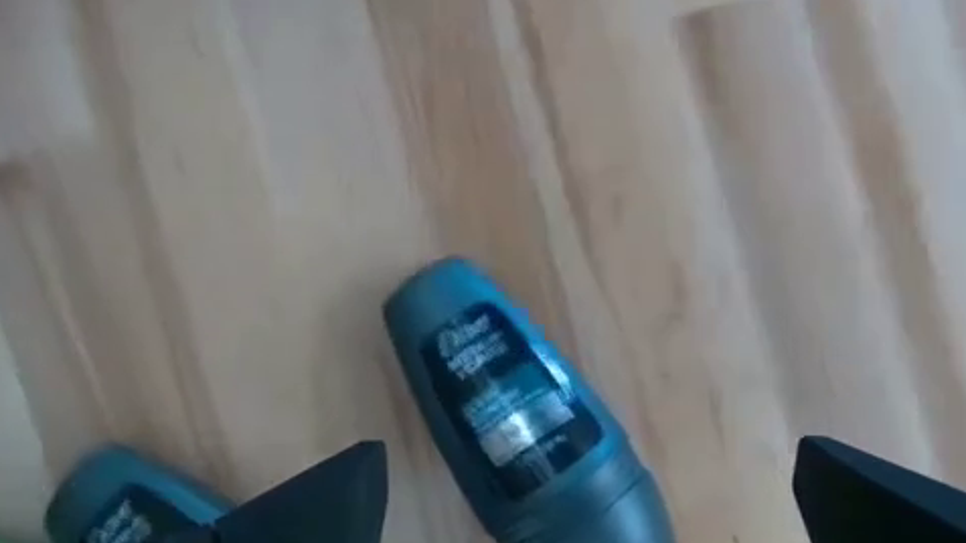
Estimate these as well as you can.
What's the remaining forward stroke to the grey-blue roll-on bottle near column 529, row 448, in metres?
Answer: about 0.045 m
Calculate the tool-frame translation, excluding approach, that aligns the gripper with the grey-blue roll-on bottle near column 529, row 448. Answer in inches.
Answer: left: 0.5 in, down: 0.9 in
